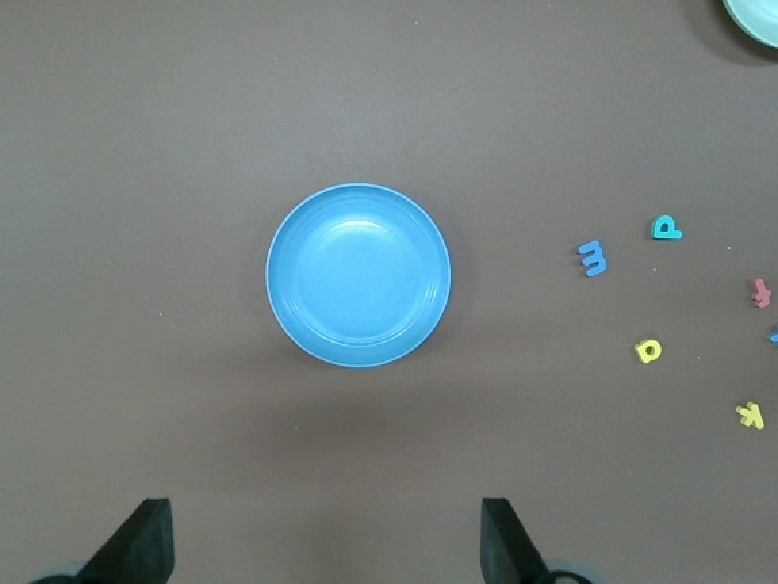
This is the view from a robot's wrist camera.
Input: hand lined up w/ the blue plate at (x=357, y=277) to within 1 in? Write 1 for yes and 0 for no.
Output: 0
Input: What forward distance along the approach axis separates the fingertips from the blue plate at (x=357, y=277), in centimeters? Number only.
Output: 42.1
